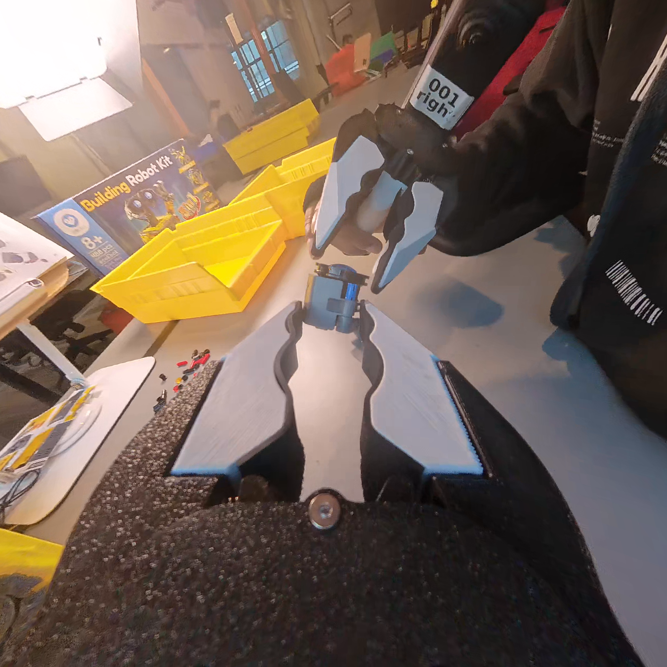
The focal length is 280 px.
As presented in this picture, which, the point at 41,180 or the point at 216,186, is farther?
the point at 216,186

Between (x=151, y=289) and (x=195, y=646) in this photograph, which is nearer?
(x=195, y=646)

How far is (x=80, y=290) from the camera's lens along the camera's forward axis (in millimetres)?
1718

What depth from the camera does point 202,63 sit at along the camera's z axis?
3450 millimetres

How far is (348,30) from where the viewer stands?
148.46 inches

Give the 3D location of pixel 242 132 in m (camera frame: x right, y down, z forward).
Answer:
(-0.298, -0.659, 0.918)

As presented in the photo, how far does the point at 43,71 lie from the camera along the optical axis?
488mm

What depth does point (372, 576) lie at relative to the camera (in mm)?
44

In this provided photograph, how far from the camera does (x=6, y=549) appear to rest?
0.580 ft

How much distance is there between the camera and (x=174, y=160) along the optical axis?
60.7 cm

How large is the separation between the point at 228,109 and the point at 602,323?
15.413 feet

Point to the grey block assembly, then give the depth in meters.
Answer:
(331,301), 0.135 meters

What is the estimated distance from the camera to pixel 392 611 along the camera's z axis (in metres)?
0.041

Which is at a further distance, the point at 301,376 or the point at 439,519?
the point at 301,376

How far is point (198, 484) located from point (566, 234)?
380mm

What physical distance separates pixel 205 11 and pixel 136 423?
588.0 cm

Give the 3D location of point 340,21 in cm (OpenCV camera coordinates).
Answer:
(10.1, -421.0, 377.5)

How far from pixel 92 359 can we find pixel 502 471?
2.763 m
